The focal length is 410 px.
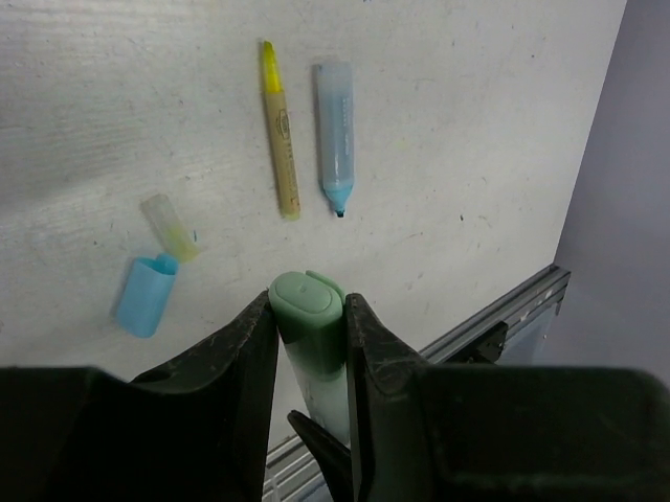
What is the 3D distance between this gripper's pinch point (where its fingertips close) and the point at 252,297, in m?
0.143

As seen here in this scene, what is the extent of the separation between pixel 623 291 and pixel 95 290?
72.6 cm

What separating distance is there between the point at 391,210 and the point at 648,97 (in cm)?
44.2

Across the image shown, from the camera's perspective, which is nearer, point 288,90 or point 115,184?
point 115,184

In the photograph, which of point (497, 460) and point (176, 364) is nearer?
point (497, 460)

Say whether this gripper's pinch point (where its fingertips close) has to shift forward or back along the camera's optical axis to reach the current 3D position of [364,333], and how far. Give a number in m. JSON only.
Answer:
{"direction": "back", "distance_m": 0.048}

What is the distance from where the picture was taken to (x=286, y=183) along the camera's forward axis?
0.835 feet

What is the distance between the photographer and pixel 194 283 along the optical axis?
25.1 cm

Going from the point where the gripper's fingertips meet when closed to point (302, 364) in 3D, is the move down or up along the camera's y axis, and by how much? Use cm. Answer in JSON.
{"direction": "down", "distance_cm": 2.2}

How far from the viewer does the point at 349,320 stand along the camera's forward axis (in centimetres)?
11.4

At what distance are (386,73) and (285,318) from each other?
0.219m

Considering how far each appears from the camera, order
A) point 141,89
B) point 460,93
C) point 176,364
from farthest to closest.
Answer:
point 460,93
point 141,89
point 176,364

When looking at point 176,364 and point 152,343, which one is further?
point 152,343

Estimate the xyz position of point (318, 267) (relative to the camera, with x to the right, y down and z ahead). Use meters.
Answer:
(-0.006, 0.009, 0.314)

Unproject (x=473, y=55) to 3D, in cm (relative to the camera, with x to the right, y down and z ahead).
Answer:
(12.0, -16.3, 33.4)

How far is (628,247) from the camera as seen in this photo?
609 millimetres

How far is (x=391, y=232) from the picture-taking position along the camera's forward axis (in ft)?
1.160

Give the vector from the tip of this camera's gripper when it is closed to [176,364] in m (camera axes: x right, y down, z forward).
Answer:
(-0.025, 0.005, -0.067)

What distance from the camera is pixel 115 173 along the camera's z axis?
7.84 inches

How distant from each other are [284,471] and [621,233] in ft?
1.905

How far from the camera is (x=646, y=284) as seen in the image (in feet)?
2.004

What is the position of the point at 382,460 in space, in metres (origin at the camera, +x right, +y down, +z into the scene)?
(0.008, 0.029, 0.058)

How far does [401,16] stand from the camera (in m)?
0.272

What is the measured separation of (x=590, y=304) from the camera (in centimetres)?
68.7

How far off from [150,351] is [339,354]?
0.160m

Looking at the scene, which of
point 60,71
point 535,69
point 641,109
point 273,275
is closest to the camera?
point 60,71

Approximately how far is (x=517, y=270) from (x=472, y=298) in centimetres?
10.4
